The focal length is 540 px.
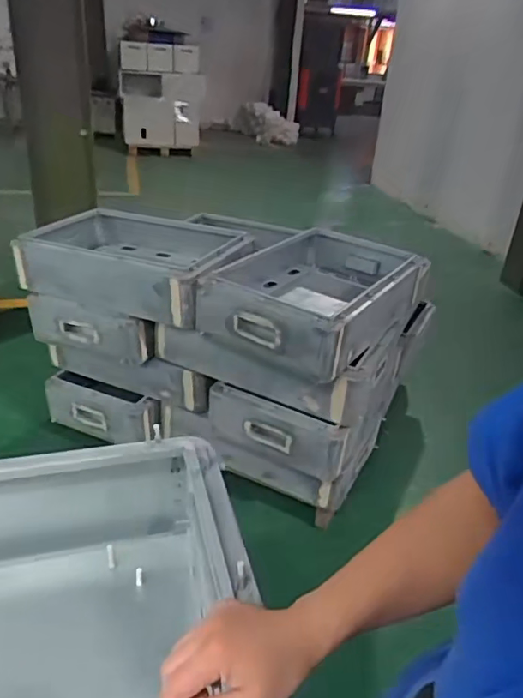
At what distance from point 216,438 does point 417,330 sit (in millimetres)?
892

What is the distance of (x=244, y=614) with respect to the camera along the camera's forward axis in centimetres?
38.4

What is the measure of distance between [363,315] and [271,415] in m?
0.364

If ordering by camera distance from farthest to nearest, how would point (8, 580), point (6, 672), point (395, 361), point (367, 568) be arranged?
point (395, 361) → point (8, 580) → point (6, 672) → point (367, 568)

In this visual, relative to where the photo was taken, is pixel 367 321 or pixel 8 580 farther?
pixel 367 321

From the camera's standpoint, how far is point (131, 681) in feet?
1.691

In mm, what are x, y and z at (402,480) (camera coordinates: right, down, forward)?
(470, 438, 1812)

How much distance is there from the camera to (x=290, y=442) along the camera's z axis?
1.462 metres

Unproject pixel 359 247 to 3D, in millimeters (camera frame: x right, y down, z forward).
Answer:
(331, -342, 1833)

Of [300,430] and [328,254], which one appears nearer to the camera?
[300,430]

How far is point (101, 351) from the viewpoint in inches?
63.55

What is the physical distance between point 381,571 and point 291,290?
134.8 cm

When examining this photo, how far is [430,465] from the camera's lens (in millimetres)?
1864

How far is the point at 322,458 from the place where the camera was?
1.446 meters

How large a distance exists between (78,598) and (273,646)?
0.325 m

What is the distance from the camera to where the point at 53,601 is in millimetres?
586

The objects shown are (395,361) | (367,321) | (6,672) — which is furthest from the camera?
(395,361)

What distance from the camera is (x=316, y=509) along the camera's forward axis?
5.431 ft

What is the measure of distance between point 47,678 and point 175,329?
107.6 cm

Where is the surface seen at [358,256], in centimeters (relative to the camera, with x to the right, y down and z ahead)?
(32.4, -30.7, 181.4)

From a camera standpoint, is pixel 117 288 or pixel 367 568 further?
pixel 117 288

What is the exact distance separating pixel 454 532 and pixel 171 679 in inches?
9.02

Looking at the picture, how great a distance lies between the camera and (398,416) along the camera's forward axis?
2.118 m
